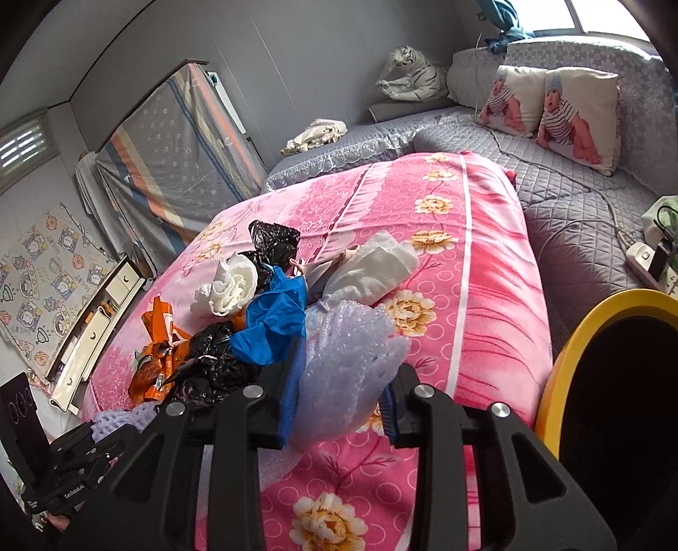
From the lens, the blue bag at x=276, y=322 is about 173 mm away.
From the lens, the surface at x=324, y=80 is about 1817 mm away.
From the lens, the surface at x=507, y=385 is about 140 mm away.
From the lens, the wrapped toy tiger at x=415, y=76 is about 1573 mm away.
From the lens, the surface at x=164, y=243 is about 2257 mm away.
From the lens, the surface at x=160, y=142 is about 1626 mm away.
